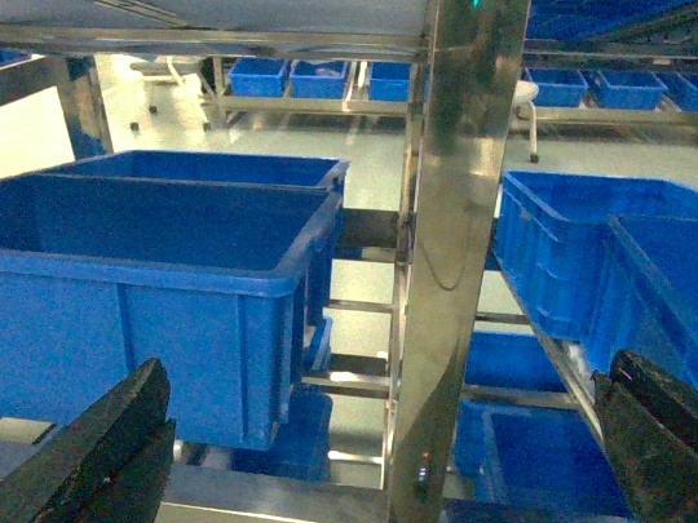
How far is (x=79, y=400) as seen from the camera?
0.460 m

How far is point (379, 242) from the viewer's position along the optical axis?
3.568 ft

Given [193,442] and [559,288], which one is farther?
[559,288]

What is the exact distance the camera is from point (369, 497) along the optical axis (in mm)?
425

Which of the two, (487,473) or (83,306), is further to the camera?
(487,473)

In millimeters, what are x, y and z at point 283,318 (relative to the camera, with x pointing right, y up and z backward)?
(-54, -47, -428)

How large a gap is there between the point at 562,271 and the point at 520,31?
19.13 inches

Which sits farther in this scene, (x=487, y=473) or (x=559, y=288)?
(x=487, y=473)

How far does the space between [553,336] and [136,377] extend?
0.666m

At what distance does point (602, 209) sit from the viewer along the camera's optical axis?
1027 millimetres

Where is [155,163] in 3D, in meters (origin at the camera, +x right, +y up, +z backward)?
(-0.403, 0.205, -1.081)

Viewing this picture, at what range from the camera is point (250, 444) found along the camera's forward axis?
456 mm

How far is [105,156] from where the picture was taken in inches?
39.24

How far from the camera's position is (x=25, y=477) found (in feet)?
0.226

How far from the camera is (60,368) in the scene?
1.474 feet

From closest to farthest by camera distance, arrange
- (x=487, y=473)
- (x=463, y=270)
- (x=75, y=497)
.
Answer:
1. (x=75, y=497)
2. (x=463, y=270)
3. (x=487, y=473)

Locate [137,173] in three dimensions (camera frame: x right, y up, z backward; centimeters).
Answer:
(-44.5, 18.5, -109.0)

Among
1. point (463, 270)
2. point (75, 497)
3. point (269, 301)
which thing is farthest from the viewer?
point (269, 301)

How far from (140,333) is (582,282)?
20.17 inches

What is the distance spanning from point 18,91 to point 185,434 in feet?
2.613

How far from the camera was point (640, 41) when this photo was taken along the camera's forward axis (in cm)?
59.5

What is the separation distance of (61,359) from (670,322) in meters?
0.491

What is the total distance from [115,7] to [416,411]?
34.1 centimetres
